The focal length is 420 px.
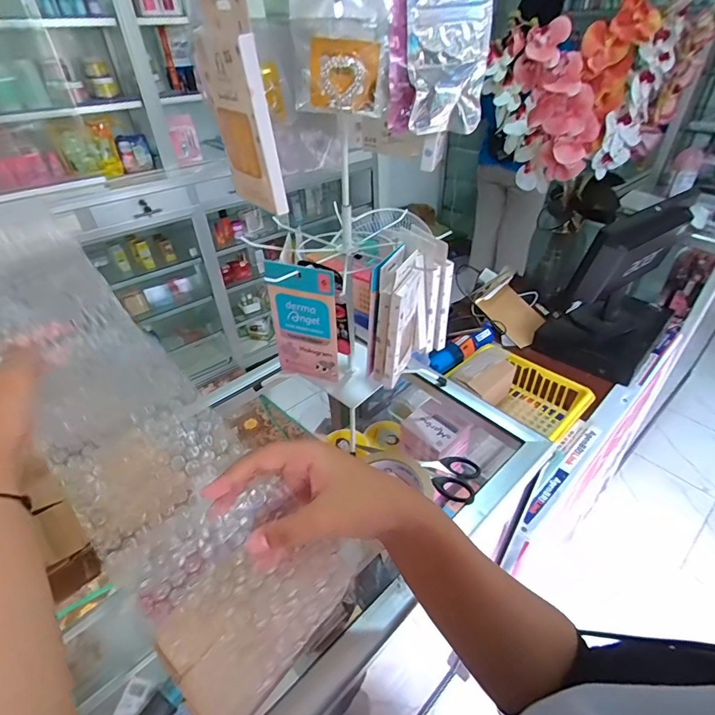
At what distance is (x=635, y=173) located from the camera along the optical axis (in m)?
1.170

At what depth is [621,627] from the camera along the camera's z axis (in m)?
1.325

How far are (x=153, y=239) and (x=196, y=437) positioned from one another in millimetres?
1625

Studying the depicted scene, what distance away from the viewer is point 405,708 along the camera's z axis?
42.96 inches

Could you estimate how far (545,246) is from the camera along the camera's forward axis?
1103 mm

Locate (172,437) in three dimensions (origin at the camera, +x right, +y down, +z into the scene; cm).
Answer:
(-13.7, 6.0, 31.2)

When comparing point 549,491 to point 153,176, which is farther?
point 153,176

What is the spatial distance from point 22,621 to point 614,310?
3.738 feet

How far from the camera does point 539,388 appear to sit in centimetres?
89.2

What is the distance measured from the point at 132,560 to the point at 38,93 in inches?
69.31

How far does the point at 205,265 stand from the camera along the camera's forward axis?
5.763 ft

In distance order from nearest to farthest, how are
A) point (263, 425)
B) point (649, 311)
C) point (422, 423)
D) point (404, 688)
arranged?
point (422, 423) < point (649, 311) < point (404, 688) < point (263, 425)

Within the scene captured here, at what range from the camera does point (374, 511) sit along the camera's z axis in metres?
0.287

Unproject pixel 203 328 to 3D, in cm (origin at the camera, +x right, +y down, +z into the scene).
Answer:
(-85.7, -15.6, 236.2)

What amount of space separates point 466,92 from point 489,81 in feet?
2.860

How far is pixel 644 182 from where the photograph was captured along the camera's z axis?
45.27 inches

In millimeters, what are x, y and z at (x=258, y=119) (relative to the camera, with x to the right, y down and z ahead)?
(-71, -170, 304)

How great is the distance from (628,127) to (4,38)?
70.07 inches

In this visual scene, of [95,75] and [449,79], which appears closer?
[449,79]

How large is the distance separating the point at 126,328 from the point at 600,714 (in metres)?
0.430

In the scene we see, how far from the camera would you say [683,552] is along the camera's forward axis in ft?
4.630

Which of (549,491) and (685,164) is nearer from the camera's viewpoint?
(549,491)

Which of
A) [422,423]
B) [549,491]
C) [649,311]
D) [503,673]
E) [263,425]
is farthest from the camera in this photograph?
[263,425]
